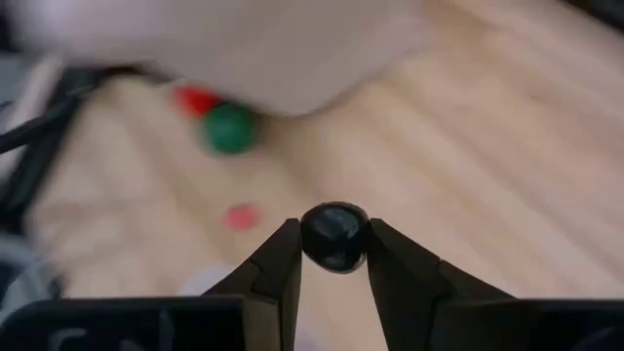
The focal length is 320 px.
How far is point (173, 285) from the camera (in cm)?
44.1
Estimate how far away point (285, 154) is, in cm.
37.0
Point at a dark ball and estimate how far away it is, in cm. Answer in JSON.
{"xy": [334, 235], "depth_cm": 9.9}
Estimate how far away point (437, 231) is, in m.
0.296
